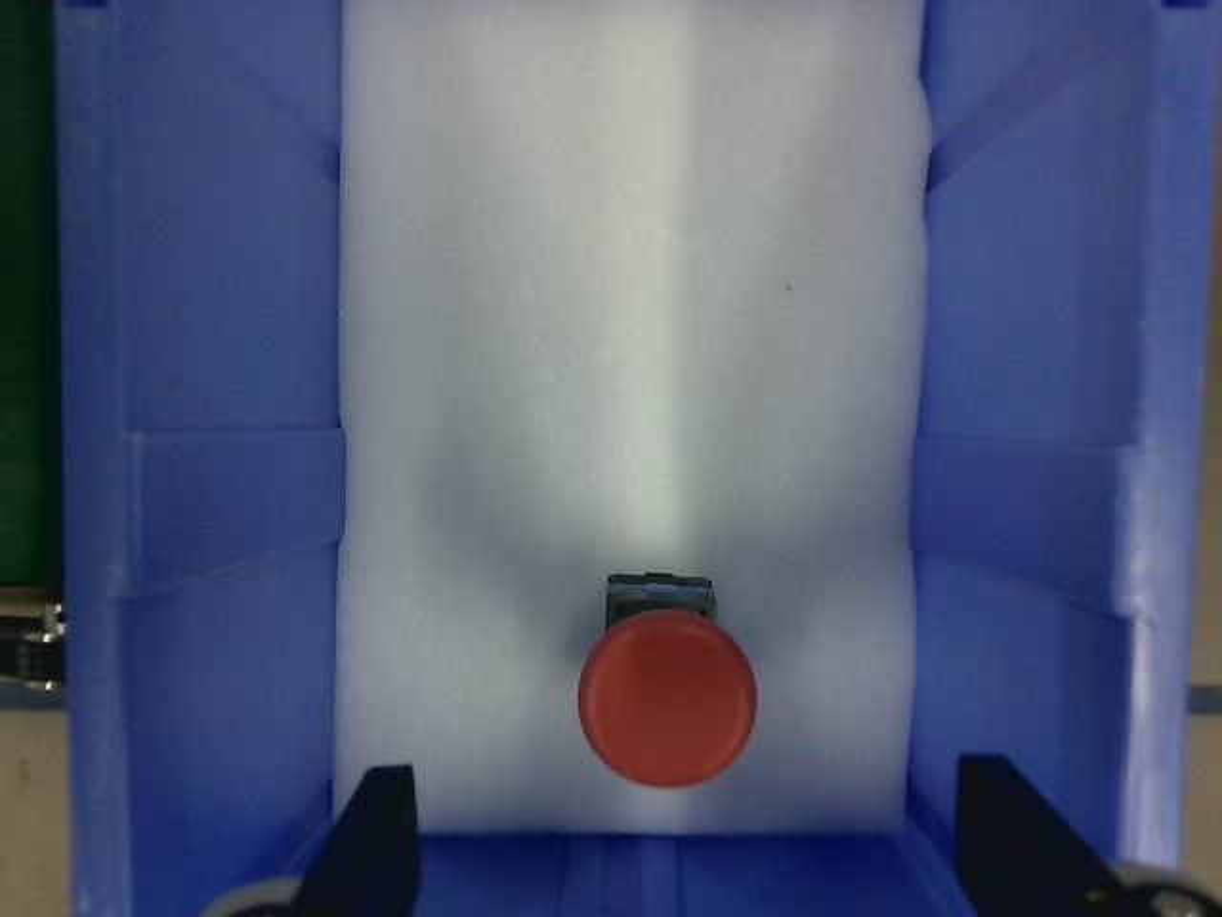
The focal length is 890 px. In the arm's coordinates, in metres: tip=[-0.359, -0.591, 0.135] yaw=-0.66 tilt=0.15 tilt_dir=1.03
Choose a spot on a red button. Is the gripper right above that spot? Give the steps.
Red button: at (669, 702)
Where the gripper would land: (674, 737)
Offset right in the image ≈ -0.001 m
Offset up in the image ≈ 0.007 m
Image right, in the arm's axes = (cos(yaw), sin(yaw)) = (cos(-0.66), sin(-0.66)) = (0.790, -0.613)
Image up, in the arm's axes = (-sin(yaw), cos(yaw)) = (0.613, 0.790)
Move = offset right × image right + offset up × image up = -0.001 × (0.790, -0.613) + 0.007 × (0.613, 0.790) = (0.004, 0.006) m
Goal = tip + move = (-0.359, -0.591) + (0.004, 0.006) = (-0.355, -0.585) m
Length of the move = √(0.004² + 0.006²) = 0.007 m
Lined up (within 0.02 m)? 0.007 < 0.02, so yes
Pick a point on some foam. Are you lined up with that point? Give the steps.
Foam: at (632, 287)
Where the gripper would land: (674, 737)
Offset right in the image ≈ -0.006 m
Offset up in the image ≈ 0.112 m
Image right, in the arm's axes = (cos(yaw), sin(yaw)) = (cos(-0.66), sin(-0.66)) = (0.790, -0.613)
Image up, in the arm's axes = (-sin(yaw), cos(yaw)) = (0.613, 0.790)
Move = offset right × image right + offset up × image up = -0.006 × (0.790, -0.613) + 0.112 × (0.613, 0.790) = (0.064, 0.092) m
Goal = tip + move = (-0.359, -0.591) + (0.064, 0.092) = (-0.295, -0.499) m
Length of the move = √(0.064² + 0.092²) = 0.112 m
Lined up (within 0.02 m)? 0.112 ≥ 0.02, so no
